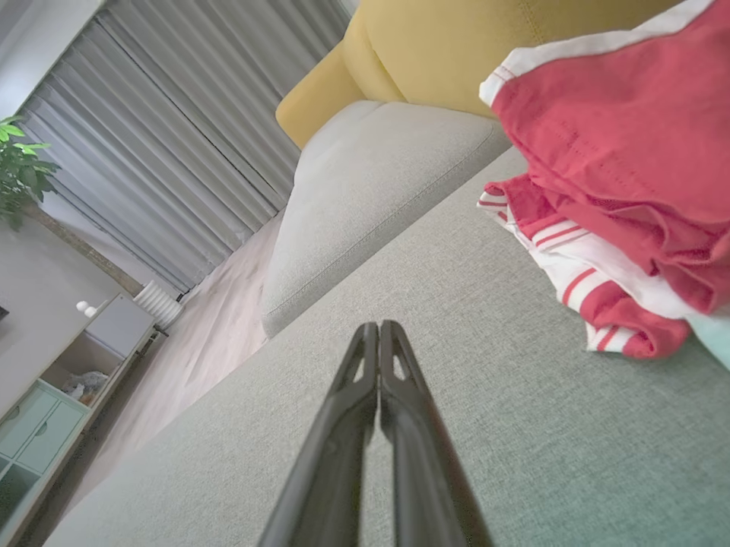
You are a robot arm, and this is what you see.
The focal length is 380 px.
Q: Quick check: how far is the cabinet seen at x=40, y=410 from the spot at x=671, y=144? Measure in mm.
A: 2603
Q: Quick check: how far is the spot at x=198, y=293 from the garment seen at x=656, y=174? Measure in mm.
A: 3680
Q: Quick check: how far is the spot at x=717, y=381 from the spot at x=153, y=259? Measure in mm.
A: 4290
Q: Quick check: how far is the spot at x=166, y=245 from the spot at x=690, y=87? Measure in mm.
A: 4166
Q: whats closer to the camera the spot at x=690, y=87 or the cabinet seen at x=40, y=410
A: spot at x=690, y=87
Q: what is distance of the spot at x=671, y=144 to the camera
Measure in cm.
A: 13.9
